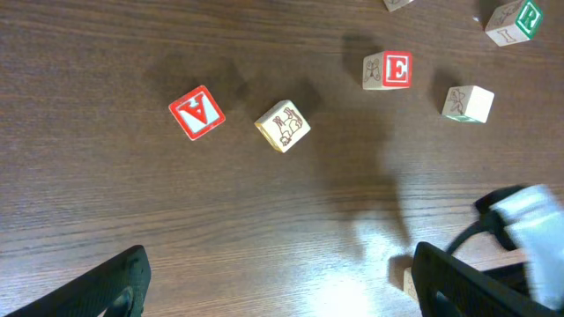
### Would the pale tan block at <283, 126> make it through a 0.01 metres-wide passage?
No.

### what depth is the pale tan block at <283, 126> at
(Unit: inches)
Around 8.9 inches.

